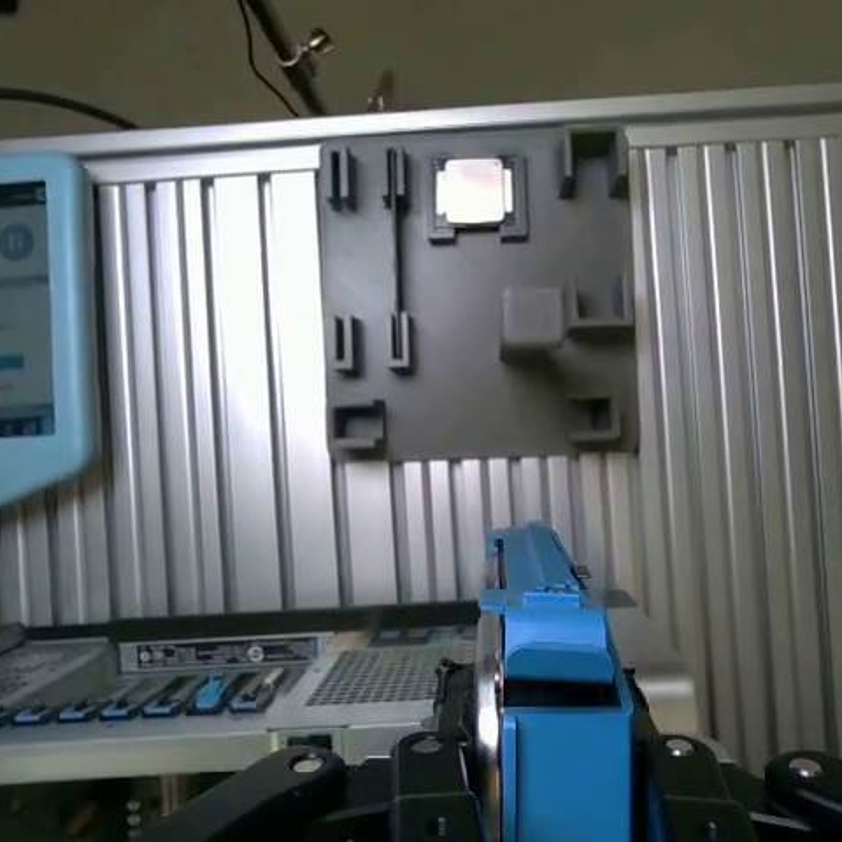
[request] the square silver processor chip how wide
Answer in meters.
[reply] 0.050 m.
